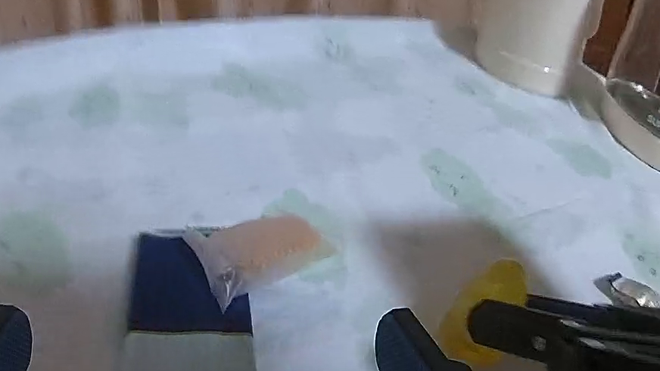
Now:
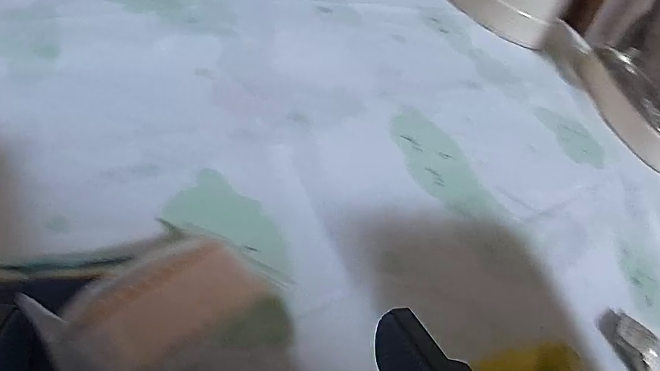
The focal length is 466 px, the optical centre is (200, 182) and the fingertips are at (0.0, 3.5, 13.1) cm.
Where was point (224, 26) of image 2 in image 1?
[300, 103]
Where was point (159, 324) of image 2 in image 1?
[263, 244]
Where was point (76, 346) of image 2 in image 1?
[212, 257]
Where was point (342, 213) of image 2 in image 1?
[382, 213]
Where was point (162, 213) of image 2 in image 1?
[263, 211]
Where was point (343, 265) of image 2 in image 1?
[382, 241]
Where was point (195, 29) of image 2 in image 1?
[280, 105]
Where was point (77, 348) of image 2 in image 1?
[213, 258]
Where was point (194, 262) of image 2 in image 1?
[285, 223]
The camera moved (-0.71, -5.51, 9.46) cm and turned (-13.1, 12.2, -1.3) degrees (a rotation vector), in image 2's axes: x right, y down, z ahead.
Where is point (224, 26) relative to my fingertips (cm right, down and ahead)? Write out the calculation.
Match in image 1: (300, 103)
Lens distortion: too large to triangulate
Depth by eye ≈ 25.0 cm
Right of the camera ≈ 1.3 cm
Down from the camera ≈ -8.7 cm
Offset = (right, down, depth) − fingertips = (1.3, -8.7, 25.0) − (0.0, 3.5, 13.1) = (1.3, -12.2, 11.9) cm
Between the fingers? no
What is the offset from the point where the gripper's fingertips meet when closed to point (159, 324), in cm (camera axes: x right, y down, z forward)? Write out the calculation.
Match in image 1: (263, 244)
Lens distortion: small
Without the rotation = (263, 244) rotated by (13.1, -12.2, 1.3) degrees = (163, 137)
Disparity in y = 137 − 324 = -187 px
Pixels from centre = 137 − 182 = -45 px
Depth = (focal length × move down − pixels from centre × move ahead) ÷ disparity = (466 × (-5.51) − (-45) × 9.46) ÷ (-187) = (-2567.66 − (-425.7)) ÷ (-187) = -2141.96 ÷ (-187) = 11.5 cm
Right of the camera ≈ -1.1 cm
Down from the camera ≈ 3.6 cm
Offset = (right, down, depth) − fingertips = (-1.1, 3.6, 11.5) − (0.0, 3.5, 13.1) = (-1.1, 0.1, -1.6) cm
Between the fingers? yes
